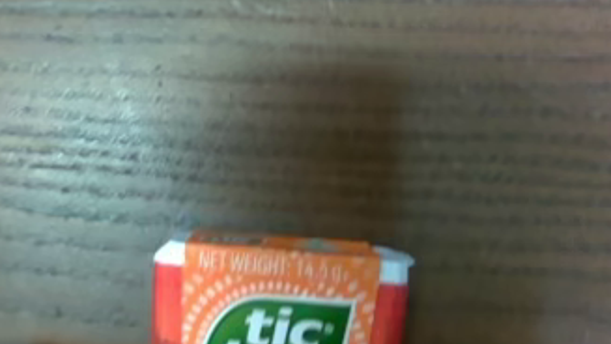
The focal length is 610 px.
the spot at (546, 210) z distance from camera: 4.2 inches
camera-to-spot at (109, 180) distance: 4.0 inches
lens-to-spot at (563, 316) distance: 4.3 inches
distance camera to the spot at (430, 174): 4.2 inches
